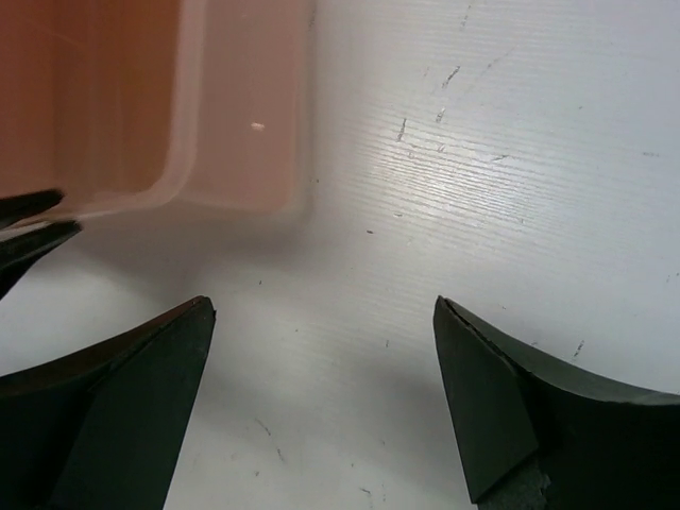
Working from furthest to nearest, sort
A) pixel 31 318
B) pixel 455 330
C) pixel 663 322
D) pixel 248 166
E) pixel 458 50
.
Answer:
pixel 31 318
pixel 248 166
pixel 458 50
pixel 663 322
pixel 455 330

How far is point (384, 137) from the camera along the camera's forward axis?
274 mm

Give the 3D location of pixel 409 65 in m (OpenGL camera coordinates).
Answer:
(0.045, 0.127, -0.268)

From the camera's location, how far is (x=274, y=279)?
29.9cm

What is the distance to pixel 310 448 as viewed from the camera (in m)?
0.292

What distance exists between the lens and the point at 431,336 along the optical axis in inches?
10.44

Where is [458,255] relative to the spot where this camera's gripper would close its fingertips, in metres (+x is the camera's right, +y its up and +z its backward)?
(0.080, 0.020, -0.110)

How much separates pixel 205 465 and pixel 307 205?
0.706 feet

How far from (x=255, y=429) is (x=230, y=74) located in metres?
0.263

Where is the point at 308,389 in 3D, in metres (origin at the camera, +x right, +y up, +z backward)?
(-0.022, -0.090, -0.292)

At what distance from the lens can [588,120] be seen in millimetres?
237

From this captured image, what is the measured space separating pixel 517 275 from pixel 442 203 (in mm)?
63

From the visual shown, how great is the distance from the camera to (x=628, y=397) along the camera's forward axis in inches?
2.54

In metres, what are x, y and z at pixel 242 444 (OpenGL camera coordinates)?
(-0.073, -0.137, -0.309)

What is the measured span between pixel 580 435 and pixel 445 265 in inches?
8.05

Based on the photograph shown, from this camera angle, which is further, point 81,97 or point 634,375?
point 81,97

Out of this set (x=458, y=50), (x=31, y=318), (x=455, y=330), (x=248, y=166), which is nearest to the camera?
(x=455, y=330)

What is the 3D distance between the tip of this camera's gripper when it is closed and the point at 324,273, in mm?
138

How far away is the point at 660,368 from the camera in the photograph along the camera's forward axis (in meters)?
0.227

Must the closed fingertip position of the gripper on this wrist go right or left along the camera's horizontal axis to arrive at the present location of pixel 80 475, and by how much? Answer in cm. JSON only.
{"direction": "left", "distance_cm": 4.1}

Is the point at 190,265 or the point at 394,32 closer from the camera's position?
the point at 394,32

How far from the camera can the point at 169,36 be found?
32.2cm

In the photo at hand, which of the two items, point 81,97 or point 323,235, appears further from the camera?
point 81,97

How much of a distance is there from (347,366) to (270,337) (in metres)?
0.061

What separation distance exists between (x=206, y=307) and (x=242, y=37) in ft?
0.784

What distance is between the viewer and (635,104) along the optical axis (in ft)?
0.751

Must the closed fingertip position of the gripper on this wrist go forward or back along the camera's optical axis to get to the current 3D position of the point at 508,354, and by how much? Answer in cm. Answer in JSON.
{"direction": "back", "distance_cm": 5.6}
